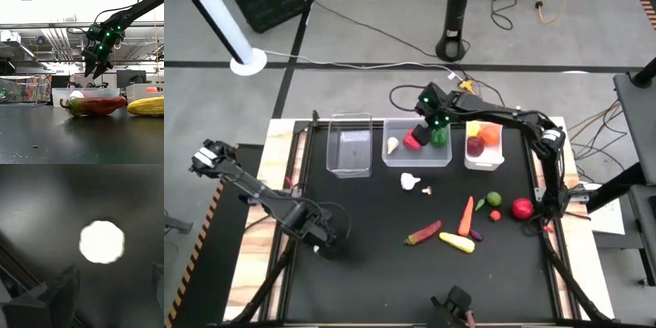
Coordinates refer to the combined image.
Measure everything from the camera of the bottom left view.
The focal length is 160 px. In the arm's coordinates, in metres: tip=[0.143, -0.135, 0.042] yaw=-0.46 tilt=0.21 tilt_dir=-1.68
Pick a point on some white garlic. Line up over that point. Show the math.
White garlic: at (101, 242)
Where the gripper would land: (109, 238)
Error right in the picture ≈ -0.007 m
Error up in the picture ≈ -0.004 m
Picture right, in the arm's axes = (cos(yaw), sin(yaw)) = (cos(-0.46), sin(-0.46)) = (0.896, -0.444)
Picture up, in the arm's axes = (-sin(yaw), cos(yaw)) = (0.444, 0.896)
Move = error right × picture right + error up × picture up = -0.007 × (0.896, -0.444) + (-0.004) × (0.444, 0.896) = (-0.008, 0.000) m
New position = tip + move = (0.143, -0.135) + (-0.008, 0.000) = (0.135, -0.135) m
Distance to move = √((-0.008)² + 0.000²) = 0.008 m
Already lined up (within 0.02 m)? 0.008 < 0.02, so yes
